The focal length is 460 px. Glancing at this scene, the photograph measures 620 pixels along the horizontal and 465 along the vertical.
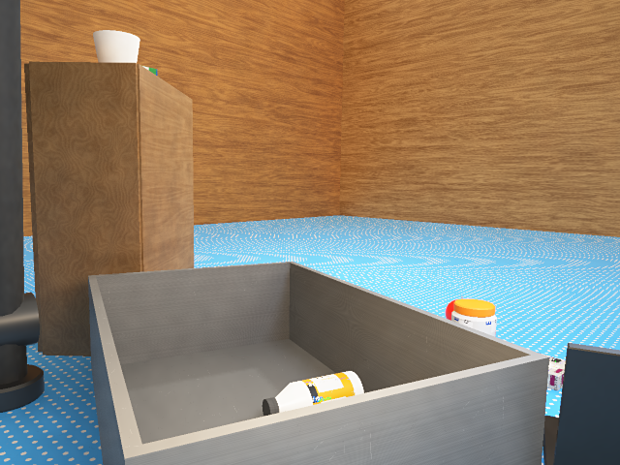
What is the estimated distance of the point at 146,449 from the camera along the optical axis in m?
0.293

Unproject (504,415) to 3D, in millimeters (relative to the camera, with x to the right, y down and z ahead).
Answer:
(185, 174, 444)

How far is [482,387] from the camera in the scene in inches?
16.79

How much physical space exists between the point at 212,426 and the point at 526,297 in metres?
1.115

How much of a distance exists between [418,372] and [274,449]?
343mm

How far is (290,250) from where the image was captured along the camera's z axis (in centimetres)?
229.4

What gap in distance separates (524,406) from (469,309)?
0.935 ft

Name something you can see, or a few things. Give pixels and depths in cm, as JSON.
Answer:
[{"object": "cup", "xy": [116, 46], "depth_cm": 92.3}]

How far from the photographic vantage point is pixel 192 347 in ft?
2.952

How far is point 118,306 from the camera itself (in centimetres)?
82.8

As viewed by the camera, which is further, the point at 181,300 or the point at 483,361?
the point at 181,300

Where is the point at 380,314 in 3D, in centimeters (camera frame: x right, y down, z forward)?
(10.6, 12.3, 69.9)

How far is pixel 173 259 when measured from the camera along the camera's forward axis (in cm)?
105.8

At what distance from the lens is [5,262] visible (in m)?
0.649

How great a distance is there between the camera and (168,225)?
101.1 cm

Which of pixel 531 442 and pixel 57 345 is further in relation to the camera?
pixel 57 345

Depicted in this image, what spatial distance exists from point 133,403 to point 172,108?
63.2 centimetres
